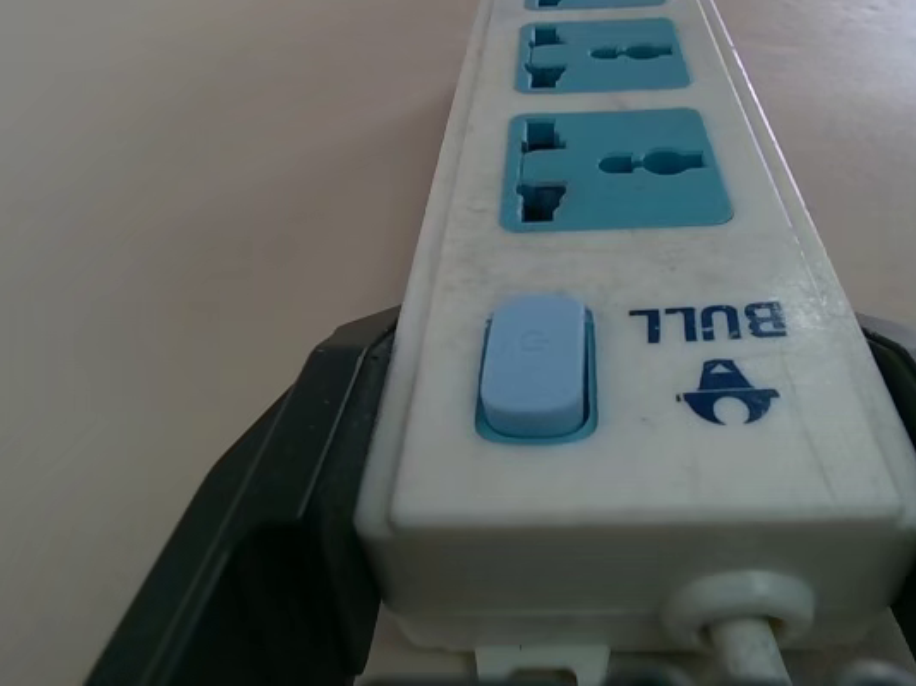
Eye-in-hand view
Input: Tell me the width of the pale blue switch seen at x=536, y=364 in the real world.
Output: 1.1 cm.
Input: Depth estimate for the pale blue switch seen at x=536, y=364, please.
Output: 7.1 cm.
